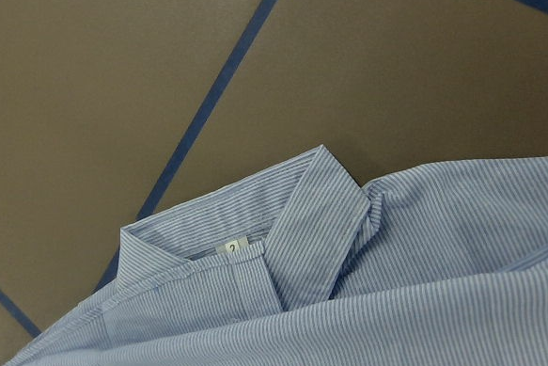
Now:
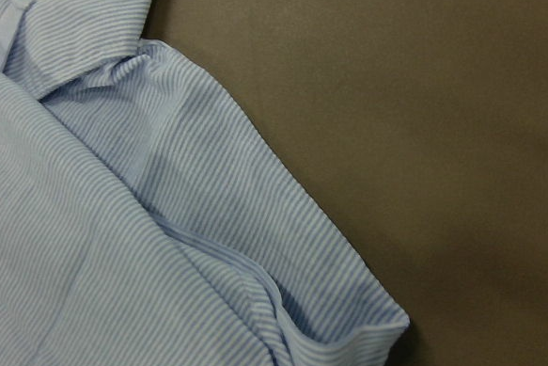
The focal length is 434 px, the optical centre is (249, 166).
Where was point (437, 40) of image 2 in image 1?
out of view
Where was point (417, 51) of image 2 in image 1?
out of view
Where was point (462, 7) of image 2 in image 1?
out of view
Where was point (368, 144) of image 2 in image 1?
out of view
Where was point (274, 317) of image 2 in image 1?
out of view
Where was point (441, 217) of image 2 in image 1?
out of view
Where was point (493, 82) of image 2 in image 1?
out of view
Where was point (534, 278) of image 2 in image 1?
out of view
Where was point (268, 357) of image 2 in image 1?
out of view
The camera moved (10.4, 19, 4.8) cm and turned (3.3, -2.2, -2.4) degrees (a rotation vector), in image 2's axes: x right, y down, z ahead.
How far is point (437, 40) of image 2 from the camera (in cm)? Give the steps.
Match in image 1: out of view, so can't triangulate
Estimated depth: about 16.9 cm
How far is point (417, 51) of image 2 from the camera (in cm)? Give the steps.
Match in image 1: out of view, so can't triangulate
Estimated depth: about 17.2 cm
